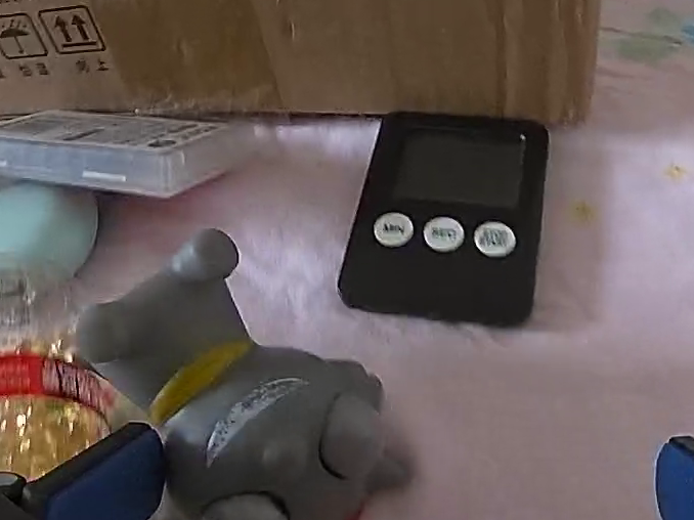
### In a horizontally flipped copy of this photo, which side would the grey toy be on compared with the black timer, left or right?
right

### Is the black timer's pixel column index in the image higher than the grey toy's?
yes

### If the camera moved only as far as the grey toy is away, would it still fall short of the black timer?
yes

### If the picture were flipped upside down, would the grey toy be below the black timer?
no

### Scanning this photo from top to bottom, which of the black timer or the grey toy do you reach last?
the grey toy

